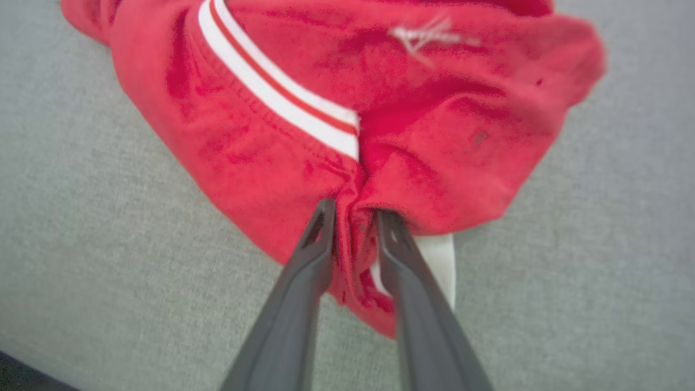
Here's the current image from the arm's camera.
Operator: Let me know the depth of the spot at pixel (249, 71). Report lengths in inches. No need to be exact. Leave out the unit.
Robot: 5
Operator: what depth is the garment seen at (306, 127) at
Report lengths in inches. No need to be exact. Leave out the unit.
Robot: 4
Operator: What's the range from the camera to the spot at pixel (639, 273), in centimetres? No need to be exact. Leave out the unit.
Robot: 12
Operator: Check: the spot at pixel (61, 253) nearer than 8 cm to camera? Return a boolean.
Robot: false
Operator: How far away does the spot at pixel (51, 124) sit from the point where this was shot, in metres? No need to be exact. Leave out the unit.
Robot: 0.16
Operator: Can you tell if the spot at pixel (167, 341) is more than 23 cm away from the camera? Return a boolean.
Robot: false
